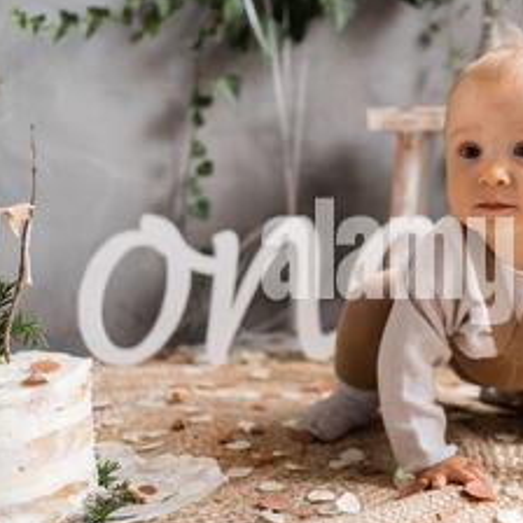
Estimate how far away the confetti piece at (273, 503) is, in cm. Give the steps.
Endpoints: (258, 499), (289, 506)
Actual span ≈ 3.9 cm
Apparent span = sqrt((289 - 258)^2 + (506 - 499)^2) = 32 px
Focal length ≈ 1020 px
Depth = focal length * actual span / apparent span = 1020 * 3.9 / 32 = 124.3 cm
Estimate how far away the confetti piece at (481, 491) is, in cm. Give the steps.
Endpoints: (461, 490), (496, 490)
Actual span ≈ 4.3 cm
Apparent span = 496 - 461 = 35 px
Depth = focal length * actual span / apparent span = 1020 * 4.3 / 35 = 125.3 cm
